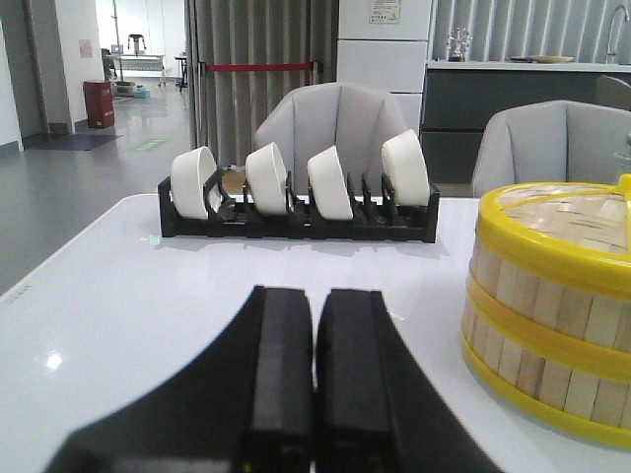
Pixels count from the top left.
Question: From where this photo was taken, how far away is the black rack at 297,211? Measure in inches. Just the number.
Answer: 29.6

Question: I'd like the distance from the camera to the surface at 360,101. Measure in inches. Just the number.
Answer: 61.0

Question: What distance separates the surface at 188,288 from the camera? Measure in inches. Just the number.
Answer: 22.4

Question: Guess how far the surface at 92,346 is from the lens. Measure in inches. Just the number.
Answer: 18.0

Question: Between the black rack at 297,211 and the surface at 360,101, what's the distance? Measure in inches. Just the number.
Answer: 35.1

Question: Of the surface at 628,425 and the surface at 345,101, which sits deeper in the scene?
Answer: surface at 345,101

